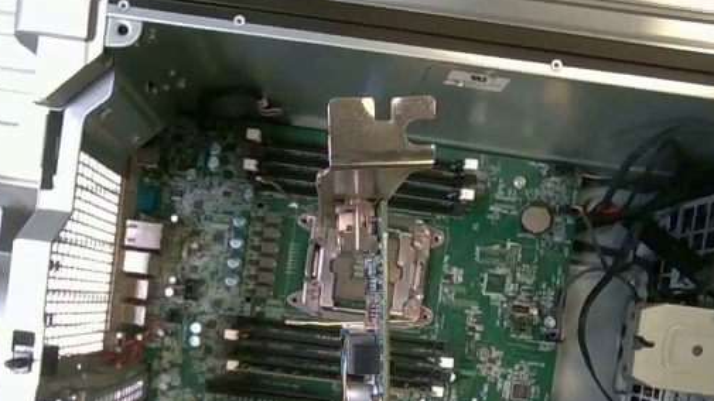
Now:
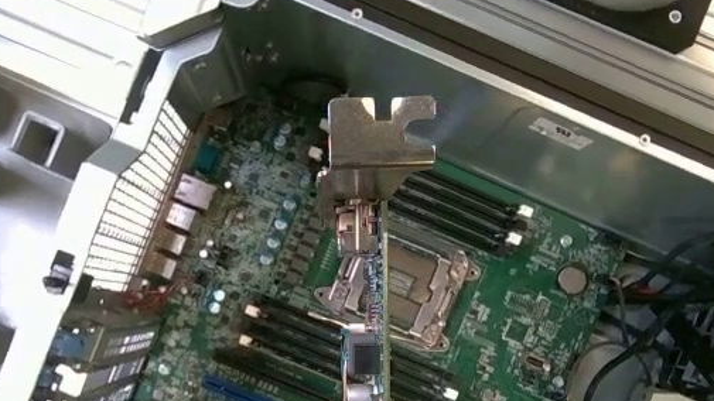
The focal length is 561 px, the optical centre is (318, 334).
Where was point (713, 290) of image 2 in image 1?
[676, 191]
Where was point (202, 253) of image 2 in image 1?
[168, 291]
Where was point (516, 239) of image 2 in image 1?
[470, 194]
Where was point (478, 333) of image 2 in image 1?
[458, 296]
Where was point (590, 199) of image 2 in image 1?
[529, 136]
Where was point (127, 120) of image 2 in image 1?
[49, 185]
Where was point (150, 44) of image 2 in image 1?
[49, 106]
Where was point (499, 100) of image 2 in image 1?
[406, 66]
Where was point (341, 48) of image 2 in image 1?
[239, 57]
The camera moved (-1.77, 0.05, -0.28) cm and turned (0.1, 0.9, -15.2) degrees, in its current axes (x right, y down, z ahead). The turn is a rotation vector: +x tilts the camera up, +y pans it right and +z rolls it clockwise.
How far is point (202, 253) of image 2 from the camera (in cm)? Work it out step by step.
Match in image 1: (168, 291)
Lens distortion: small
Corrected for the turn = (168, 291) rotated by (-0.1, -0.9, 15.2) degrees = (175, 253)
Shift in x = 175 − 202 = -27 px
Pixels from centre = 175 − 318 = -143 px
Depth = (focal length × move right − pixels from centre × move ahead) ÷ shift = (561 × (-1.77) − (-143) × (-0.28)) ÷ (-27) = (-992.97 − 40.04) ÷ (-27) = -1033.01 ÷ (-27) = 38.3 cm
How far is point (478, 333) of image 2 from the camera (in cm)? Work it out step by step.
Match in image 1: (458, 296)
Lens distortion: small
Corrected for the turn = (458, 296) rotated by (-0.1, -0.9, 15.2) degrees = (454, 334)
Shift in x = 454 − 478 = -24 px
Pixels from centre = 454 − 318 = 136 px
Depth = (focal length × move right − pixels from centre × move ahead) ÷ shift = (561 × (-1.77) − 136 × (-0.28)) ÷ (-24) = (-992.97 − (-38.08)) ÷ (-24) = -954.89 ÷ (-24) = 39.8 cm
